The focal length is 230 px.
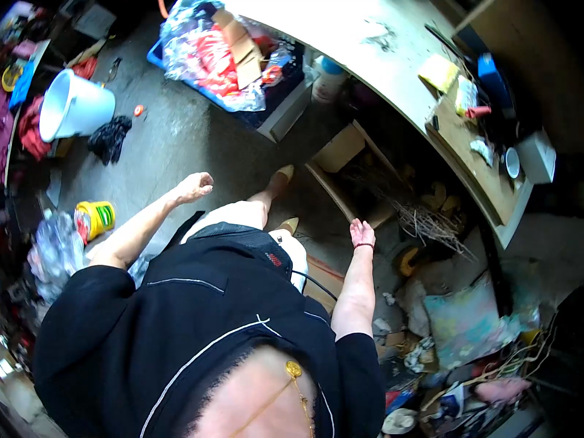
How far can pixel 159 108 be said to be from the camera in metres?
1.155

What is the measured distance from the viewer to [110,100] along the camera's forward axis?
1.108 metres

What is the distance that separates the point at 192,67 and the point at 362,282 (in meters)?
0.783

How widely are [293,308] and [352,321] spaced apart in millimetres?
151

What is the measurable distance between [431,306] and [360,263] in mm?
955

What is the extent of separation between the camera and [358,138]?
0.877 metres

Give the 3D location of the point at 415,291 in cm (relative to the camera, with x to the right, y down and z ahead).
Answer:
(77.3, 43.9, 119.4)

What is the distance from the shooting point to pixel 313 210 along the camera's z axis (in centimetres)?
125.2

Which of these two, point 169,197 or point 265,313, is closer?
point 265,313

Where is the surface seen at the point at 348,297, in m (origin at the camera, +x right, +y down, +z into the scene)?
(0.116, 0.157, 0.425)

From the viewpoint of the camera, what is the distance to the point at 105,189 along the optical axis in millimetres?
1291

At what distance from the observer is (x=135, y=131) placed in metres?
1.207

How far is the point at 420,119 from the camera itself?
48.2 cm

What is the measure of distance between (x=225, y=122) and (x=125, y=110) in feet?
2.754

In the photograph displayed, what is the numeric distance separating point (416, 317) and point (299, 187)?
1.093 meters

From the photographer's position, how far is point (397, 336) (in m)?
1.353

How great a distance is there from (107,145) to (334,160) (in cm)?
157.5

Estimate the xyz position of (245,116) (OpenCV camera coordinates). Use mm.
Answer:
(-259, -584, 1170)

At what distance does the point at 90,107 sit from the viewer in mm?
1008
